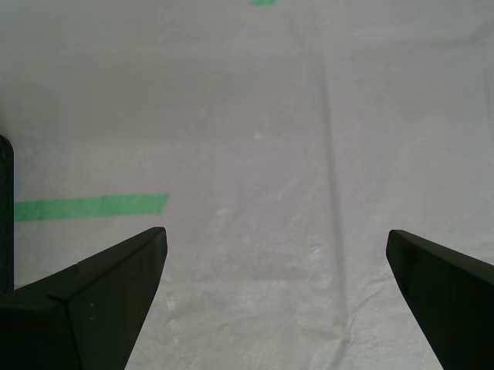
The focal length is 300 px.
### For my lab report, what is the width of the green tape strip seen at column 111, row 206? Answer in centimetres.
I'd estimate 1.8 centimeters.

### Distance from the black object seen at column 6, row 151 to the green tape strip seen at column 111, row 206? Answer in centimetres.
About 10.9 centimeters.

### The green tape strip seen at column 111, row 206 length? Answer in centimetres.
I'd put the green tape strip seen at column 111, row 206 at 14.1 centimeters.

